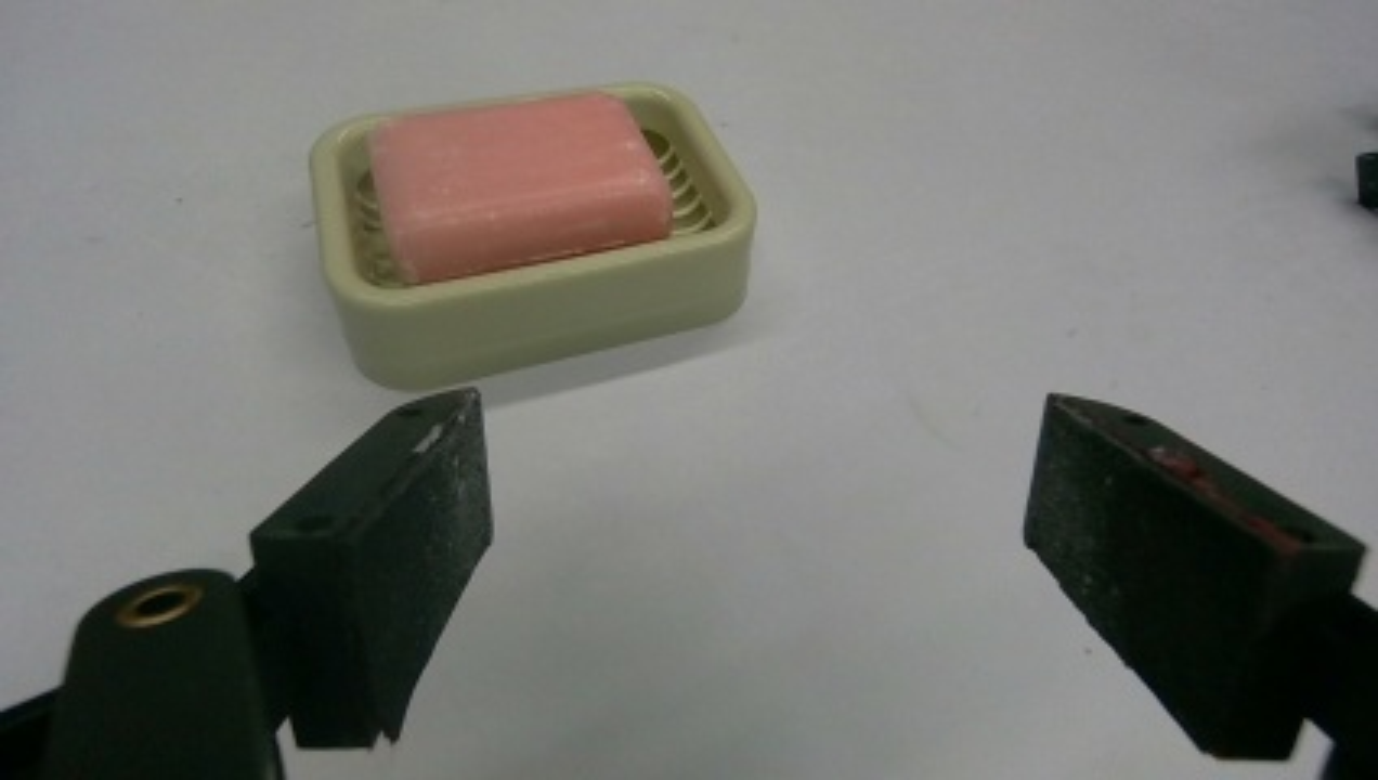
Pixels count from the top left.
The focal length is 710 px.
**Measure the pink soap bar located at (518, 183) for me, longest side.
A) 73 mm
B) 10 mm
C) 20 mm
D) 38 mm**
A)

**Depth to the soap dish located at (437, 333), please.
A) 118 mm
B) 185 mm
C) 76 mm
D) 290 mm**
B)

**Estimate the camera's range to the pink soap bar located at (518, 183).
A) 85 mm
B) 904 mm
C) 411 mm
D) 187 mm**
D)

